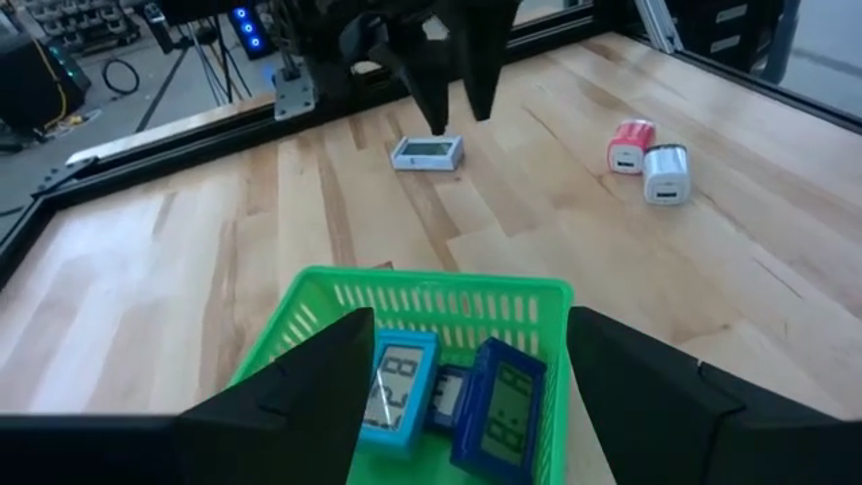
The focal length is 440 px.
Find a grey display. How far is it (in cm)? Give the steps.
Pixel: (393, 383)
Endpoints: (382, 427), (403, 346)
Span in pixels = √((403 - 382)² + (427 - 346)²) = 84 px
Actual span ≈ 4.1 cm
Depth = focal length · actual span / span in pixels = 440 · 4.1 / 84 = 21.5 cm
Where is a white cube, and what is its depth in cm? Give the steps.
Pixel: (666, 156)
Endpoints: (666, 144), (666, 204)
Span in pixels = 204 - 144 = 60 px
Actual span ≈ 4.2 cm
Depth = focal length · actual span / span in pixels = 440 · 4.2 / 60 = 30.8 cm
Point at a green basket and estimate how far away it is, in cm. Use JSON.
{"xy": [472, 307], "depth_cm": 22.5}
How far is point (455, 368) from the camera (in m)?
0.227
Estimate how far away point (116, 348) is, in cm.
31.7
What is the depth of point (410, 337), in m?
0.229
